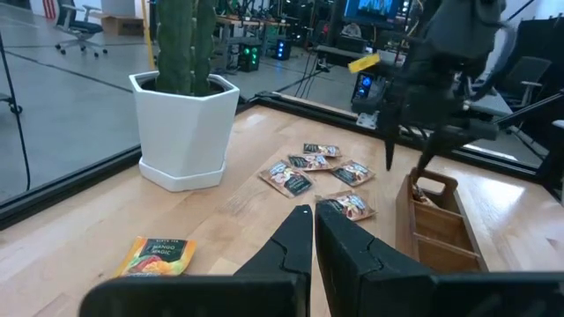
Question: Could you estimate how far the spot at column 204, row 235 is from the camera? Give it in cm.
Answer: 33.2 cm or so.

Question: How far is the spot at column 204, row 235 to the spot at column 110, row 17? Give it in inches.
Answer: 194.0 in

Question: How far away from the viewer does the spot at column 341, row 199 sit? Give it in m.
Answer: Approximately 0.435 m.

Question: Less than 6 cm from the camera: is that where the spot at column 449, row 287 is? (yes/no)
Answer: yes

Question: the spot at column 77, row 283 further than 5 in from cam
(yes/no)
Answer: yes

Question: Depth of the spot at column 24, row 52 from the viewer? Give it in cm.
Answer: Looks like 333.5 cm.

